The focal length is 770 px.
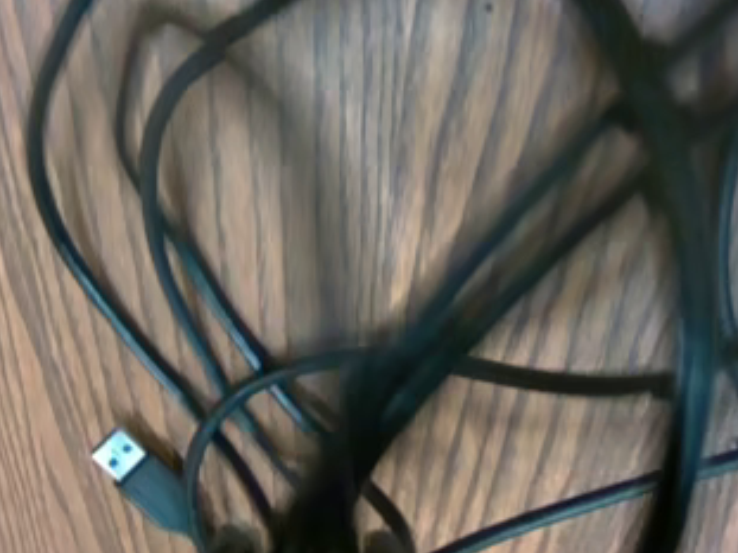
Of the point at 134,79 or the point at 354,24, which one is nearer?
the point at 354,24

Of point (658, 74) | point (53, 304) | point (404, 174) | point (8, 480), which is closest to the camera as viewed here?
point (658, 74)

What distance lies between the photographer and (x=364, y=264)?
0.188 m

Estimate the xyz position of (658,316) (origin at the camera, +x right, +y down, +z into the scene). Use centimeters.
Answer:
(6.3, 0.9, 17.0)

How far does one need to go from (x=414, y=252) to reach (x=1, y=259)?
130 millimetres

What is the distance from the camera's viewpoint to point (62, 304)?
0.228 m

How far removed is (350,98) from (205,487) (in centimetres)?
14.0

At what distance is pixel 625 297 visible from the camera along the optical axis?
171mm

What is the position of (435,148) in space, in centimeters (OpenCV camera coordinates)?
(1.4, -2.8, 16.9)

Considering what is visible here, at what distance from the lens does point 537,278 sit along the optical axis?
6.89 inches

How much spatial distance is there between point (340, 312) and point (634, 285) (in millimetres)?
71

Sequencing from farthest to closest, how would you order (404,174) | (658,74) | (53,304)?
(53,304) > (404,174) > (658,74)

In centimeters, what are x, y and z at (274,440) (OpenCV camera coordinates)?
(-2.8, 4.8, 22.5)

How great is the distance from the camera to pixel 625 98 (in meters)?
0.152

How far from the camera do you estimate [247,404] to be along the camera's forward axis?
8.77 inches

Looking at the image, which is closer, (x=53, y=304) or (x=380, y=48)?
(x=380, y=48)

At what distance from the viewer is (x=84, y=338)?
0.232m

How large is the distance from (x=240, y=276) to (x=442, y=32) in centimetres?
8.3

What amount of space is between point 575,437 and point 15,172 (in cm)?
16.6

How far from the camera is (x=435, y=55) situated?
0.160 metres

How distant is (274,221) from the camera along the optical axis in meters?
0.191

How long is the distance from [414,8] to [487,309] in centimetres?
7.0
